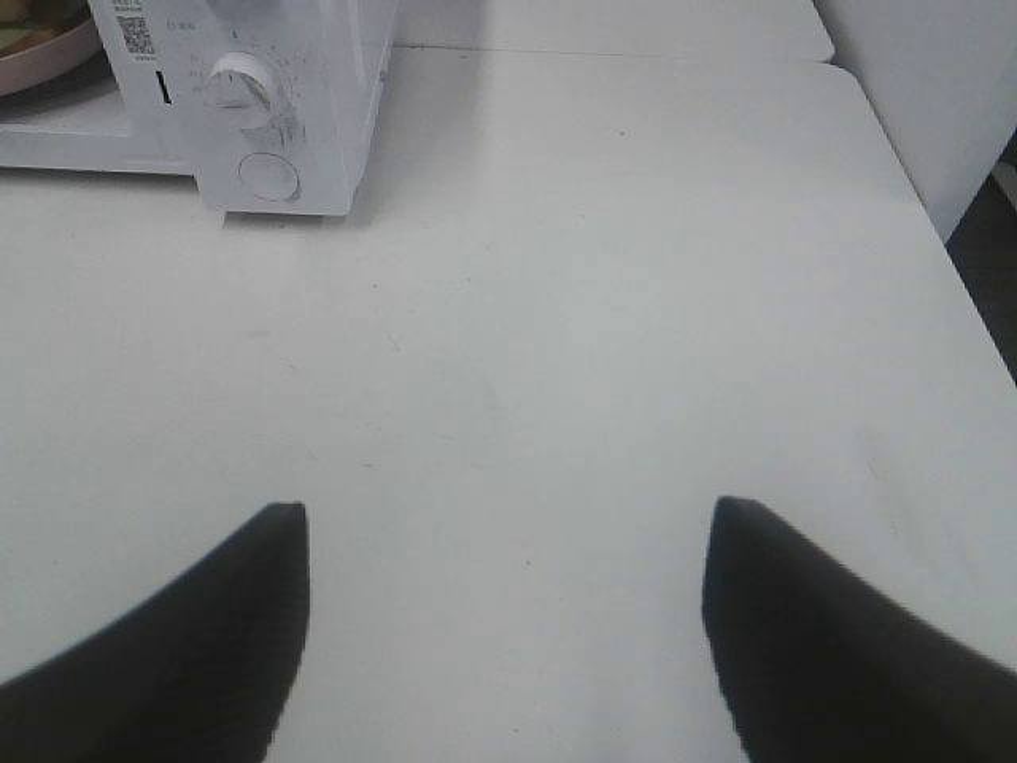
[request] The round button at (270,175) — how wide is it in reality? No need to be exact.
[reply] 35 millimetres
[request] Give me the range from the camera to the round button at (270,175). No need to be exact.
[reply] 491 millimetres
